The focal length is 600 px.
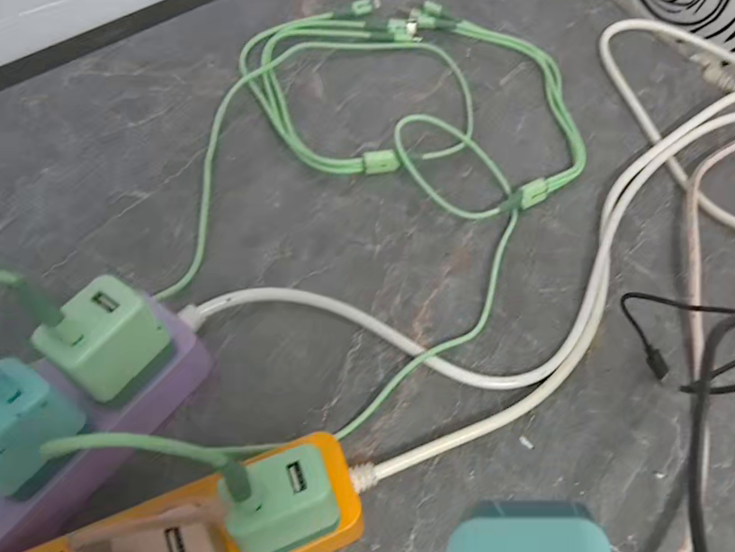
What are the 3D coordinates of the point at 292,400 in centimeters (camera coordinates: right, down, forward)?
(-3.8, 6.6, 35.4)

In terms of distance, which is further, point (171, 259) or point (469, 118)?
point (469, 118)

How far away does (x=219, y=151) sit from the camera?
0.44 m

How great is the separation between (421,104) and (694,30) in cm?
29.4

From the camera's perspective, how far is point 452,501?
1.048 ft

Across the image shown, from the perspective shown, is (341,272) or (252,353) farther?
(341,272)

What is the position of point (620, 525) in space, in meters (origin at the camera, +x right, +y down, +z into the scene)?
(0.139, 0.130, 0.305)

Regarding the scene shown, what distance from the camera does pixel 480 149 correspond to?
44.0 centimetres

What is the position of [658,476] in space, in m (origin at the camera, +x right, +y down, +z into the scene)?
(0.168, 0.110, 0.316)

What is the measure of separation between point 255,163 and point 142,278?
0.324ft

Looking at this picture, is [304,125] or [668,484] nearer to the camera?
[668,484]

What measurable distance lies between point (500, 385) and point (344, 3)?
0.32m

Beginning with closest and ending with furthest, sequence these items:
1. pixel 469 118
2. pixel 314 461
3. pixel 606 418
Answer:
pixel 314 461 → pixel 606 418 → pixel 469 118

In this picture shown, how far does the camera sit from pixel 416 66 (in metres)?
0.48

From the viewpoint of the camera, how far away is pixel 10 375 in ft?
0.93

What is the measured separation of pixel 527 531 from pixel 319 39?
1.499 ft

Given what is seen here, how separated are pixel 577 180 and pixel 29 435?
341 millimetres

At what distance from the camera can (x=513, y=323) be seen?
14.59 inches

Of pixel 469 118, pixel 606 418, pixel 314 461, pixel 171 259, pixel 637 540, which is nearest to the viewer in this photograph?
pixel 314 461

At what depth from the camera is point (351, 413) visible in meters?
0.35

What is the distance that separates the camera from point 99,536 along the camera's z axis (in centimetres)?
24.1

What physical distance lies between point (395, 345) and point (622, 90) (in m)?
0.28

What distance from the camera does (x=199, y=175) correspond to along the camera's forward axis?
1.422ft
